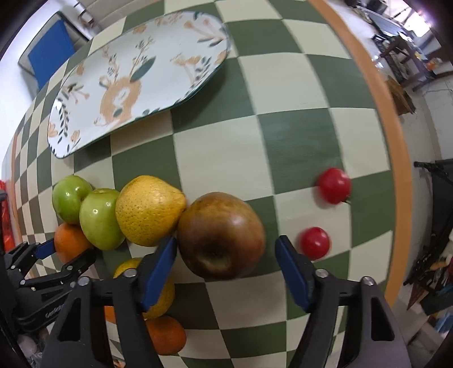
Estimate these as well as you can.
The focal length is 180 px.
[request] Of the dark reddish fruit at x=334, y=183 and the brown apple, which is physically wider?
[reply] The brown apple
[request] Answer right or left: where is the dark reddish fruit at x=334, y=183 relative to the floral oval plate at x=150, y=69 in the photo?
[reply] Right
[request] To reach the brown apple, which way would the dark reddish fruit at x=334, y=183 need to slide across the image, right or left?
[reply] Left
